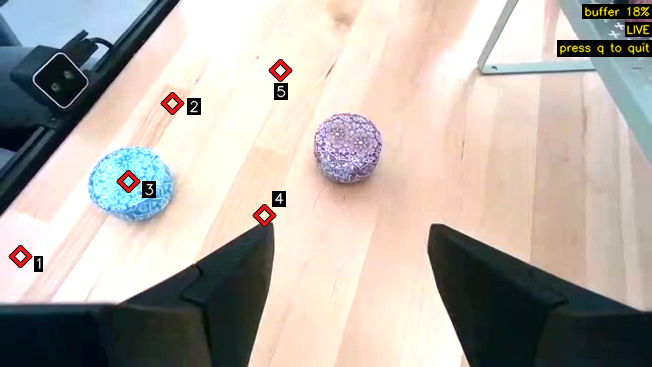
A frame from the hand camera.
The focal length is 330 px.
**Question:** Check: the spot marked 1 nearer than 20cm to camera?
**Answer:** No

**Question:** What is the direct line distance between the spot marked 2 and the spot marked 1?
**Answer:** 19.5cm

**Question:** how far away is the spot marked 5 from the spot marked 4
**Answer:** 17.9cm

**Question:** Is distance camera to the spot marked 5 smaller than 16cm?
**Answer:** No

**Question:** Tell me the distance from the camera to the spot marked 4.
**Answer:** 30.3cm

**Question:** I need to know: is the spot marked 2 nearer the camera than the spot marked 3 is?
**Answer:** No

